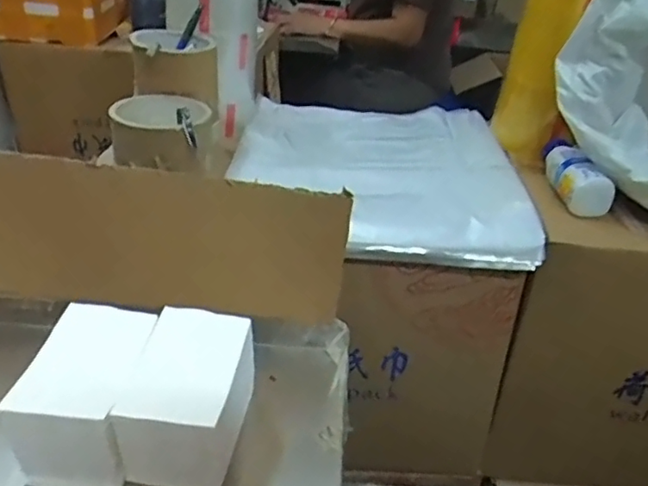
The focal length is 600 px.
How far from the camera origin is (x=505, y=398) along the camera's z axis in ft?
2.418

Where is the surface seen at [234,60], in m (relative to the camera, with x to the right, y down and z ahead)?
(-0.112, -0.229, 0.754)

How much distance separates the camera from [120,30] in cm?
129.3

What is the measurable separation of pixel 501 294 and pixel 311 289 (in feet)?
0.743

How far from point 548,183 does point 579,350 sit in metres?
0.197

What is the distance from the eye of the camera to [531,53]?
66.3cm

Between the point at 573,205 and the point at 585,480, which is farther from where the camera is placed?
the point at 585,480

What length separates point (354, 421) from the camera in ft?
2.451

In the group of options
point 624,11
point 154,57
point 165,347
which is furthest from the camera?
point 154,57

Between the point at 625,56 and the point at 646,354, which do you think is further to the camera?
the point at 646,354

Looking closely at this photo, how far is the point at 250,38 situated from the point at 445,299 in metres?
0.404

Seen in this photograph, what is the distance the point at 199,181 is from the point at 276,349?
16.6 cm

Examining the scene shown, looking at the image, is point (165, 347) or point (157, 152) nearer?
point (165, 347)

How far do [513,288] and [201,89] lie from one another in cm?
41.0

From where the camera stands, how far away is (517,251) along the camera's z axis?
0.595m

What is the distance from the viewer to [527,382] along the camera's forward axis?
711mm

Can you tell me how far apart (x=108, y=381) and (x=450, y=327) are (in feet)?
1.325

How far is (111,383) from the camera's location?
394 mm

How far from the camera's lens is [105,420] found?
1.211ft

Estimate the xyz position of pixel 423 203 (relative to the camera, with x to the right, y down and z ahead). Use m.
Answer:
(0.107, -0.042, 0.637)

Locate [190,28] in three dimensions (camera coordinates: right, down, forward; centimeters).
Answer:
(-15.5, -25.0, 70.3)

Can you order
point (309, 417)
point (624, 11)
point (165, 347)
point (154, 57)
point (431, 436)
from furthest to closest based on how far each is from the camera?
1. point (431, 436)
2. point (154, 57)
3. point (624, 11)
4. point (309, 417)
5. point (165, 347)

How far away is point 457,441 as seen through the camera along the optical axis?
0.777 metres
